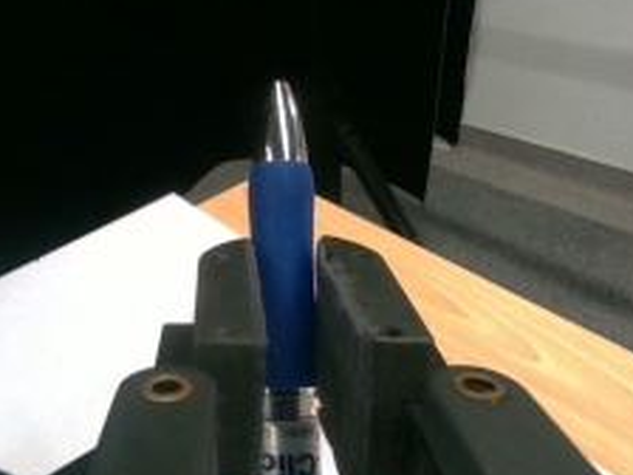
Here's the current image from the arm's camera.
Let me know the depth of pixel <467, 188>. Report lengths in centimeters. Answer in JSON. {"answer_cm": 175.2}
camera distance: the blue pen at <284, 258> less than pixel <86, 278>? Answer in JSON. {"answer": true}
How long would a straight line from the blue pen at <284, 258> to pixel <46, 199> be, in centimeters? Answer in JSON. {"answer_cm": 95.0}
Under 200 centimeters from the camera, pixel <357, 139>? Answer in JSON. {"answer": true}
